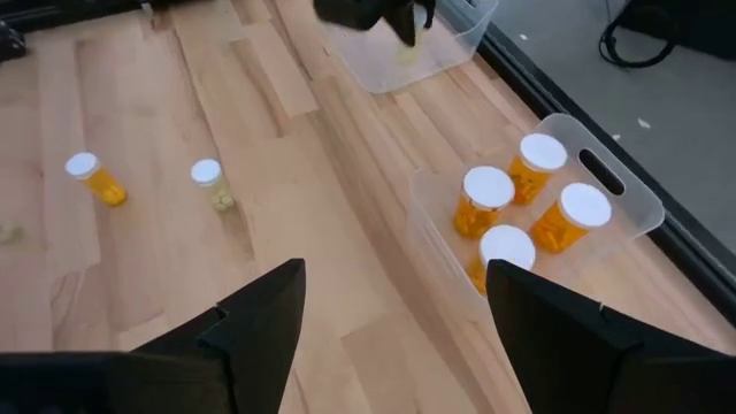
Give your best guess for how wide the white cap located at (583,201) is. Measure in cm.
4.5

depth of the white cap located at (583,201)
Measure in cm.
33.4

